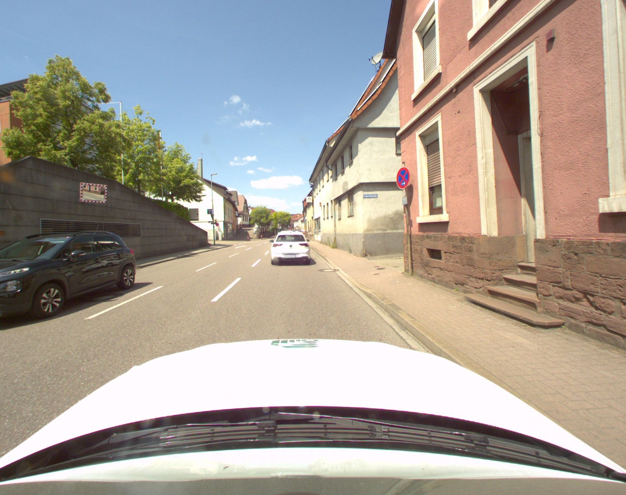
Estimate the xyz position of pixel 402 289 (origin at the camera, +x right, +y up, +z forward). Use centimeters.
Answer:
(196, -90, 676)

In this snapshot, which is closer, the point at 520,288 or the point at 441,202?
the point at 520,288

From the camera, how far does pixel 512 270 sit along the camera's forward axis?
531cm

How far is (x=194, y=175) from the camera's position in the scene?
2862cm

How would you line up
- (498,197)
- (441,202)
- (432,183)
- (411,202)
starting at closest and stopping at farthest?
(498,197), (441,202), (432,183), (411,202)

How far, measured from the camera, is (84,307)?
19.4ft

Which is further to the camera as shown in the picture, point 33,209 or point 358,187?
point 358,187

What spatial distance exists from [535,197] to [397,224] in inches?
375

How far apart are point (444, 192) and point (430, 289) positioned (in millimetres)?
2066

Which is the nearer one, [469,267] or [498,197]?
[498,197]

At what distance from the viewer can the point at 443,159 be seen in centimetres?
636

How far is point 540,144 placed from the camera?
4.03m

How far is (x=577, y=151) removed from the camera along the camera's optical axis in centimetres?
356

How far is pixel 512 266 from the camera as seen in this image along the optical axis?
209 inches

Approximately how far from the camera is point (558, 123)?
3.76 metres

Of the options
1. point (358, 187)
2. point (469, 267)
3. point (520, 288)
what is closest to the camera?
point (520, 288)

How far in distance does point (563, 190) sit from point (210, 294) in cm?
664

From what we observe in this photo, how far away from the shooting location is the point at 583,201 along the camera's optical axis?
3563 millimetres

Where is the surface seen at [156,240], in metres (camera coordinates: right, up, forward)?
(-10.56, 0.48, 18.80)

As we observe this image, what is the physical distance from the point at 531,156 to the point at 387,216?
9.43 meters

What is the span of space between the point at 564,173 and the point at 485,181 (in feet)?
4.92

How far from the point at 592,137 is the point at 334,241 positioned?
1699 cm

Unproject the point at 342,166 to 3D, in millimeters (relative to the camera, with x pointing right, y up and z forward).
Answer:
(1657, 4685, 16994)
